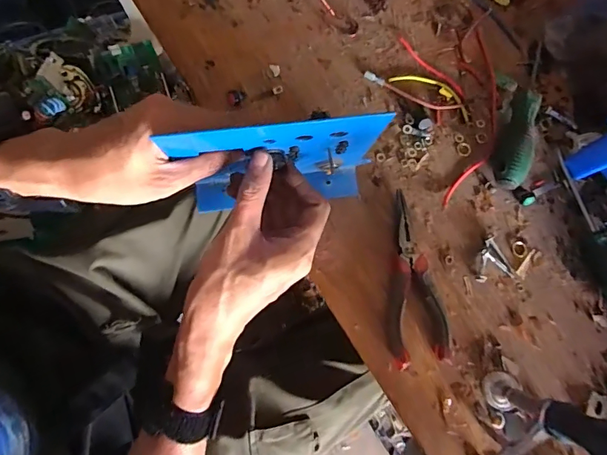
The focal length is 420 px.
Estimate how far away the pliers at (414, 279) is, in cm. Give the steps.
Edge pixels: (400, 190), (438, 359)
Actual size across the line of sight ≈ 16.0 cm
Size in pixels = √((438 - 400)² + (359 - 190)²) = 173 px
Distance = focal length · actual size / size in pixels = 420 · 16.0 / 173 = 38.8 cm
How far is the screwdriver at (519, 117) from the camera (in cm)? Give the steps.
Edge pixels: (540, 43), (503, 190)
Actual size across the line of sight ≈ 15.8 cm
Size in pixels = √((540 - 503)² + (190 - 43)²) = 152 px
Distance = focal length · actual size / size in pixels = 420 · 15.8 / 152 = 43.7 cm
